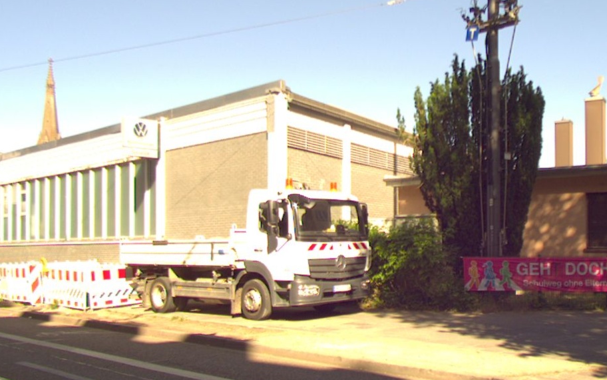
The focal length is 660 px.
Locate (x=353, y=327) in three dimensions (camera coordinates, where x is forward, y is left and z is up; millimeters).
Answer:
(12741, -978, -2580)

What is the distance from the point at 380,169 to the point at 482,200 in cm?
859

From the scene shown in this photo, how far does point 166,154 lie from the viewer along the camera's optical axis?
22.9 metres

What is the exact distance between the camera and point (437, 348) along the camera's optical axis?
9.71 meters

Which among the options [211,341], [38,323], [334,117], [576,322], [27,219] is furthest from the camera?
[27,219]

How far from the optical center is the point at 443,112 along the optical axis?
1518 centimetres

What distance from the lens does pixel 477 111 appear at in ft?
50.4

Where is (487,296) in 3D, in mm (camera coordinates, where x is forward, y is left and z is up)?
(13856, -3974, -2214)

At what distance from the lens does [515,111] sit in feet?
48.2

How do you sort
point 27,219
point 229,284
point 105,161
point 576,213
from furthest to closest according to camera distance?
point 27,219 → point 105,161 → point 576,213 → point 229,284

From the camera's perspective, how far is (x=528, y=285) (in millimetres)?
13447

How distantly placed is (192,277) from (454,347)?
8043 millimetres

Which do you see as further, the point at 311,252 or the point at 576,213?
the point at 576,213

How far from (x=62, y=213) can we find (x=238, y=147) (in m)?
12.0

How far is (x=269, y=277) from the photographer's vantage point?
43.3ft

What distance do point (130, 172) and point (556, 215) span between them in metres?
14.8

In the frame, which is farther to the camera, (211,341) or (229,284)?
(229,284)

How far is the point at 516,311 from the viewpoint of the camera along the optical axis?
13.5 m

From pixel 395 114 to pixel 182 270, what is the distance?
605cm

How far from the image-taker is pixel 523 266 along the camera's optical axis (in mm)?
13497

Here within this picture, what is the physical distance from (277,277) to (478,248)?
475cm

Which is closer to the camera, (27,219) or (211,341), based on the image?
(211,341)

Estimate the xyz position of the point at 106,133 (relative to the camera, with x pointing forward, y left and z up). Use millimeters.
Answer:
(26293, 7252, 2008)
